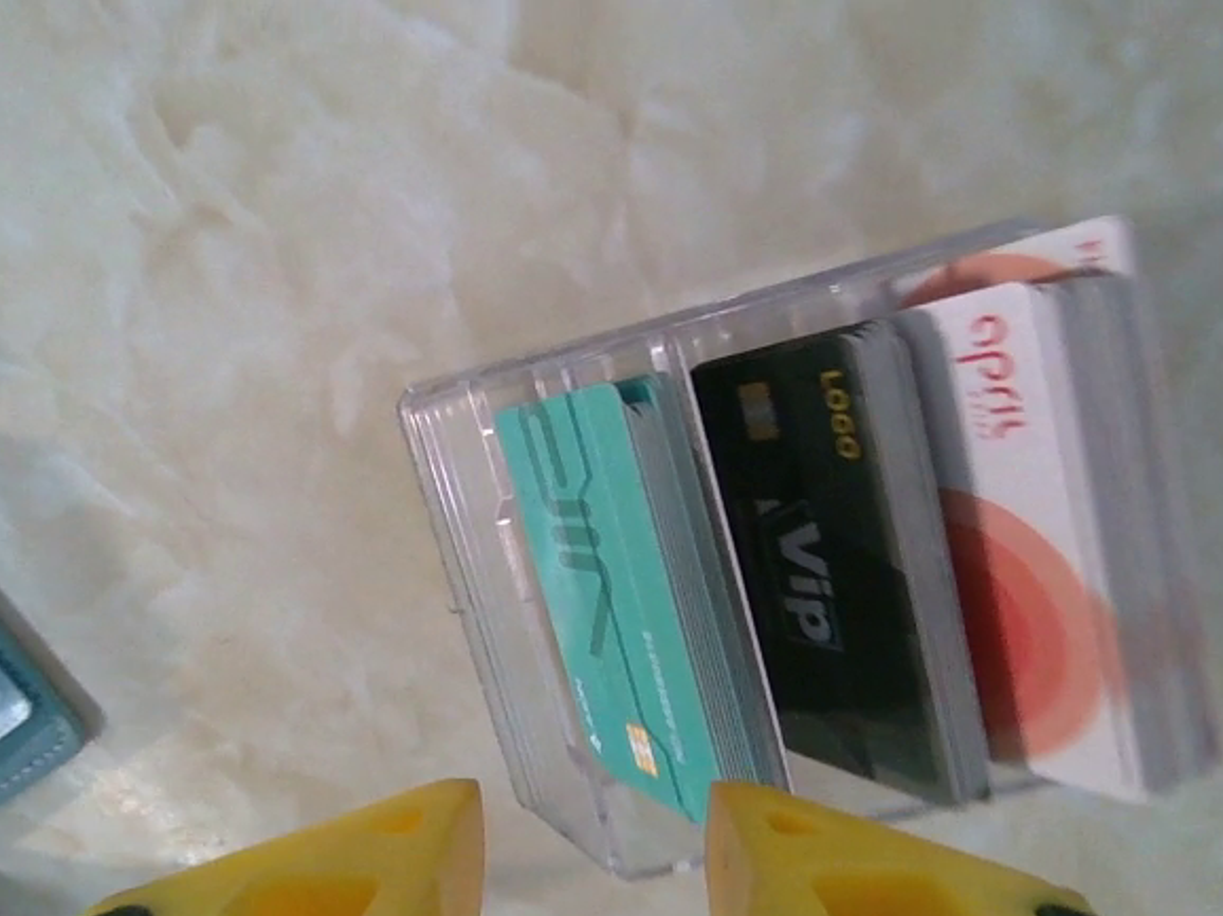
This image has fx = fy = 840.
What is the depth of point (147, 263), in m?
0.180
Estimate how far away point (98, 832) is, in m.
0.191
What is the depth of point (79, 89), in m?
0.174
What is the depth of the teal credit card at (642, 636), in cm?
16.1
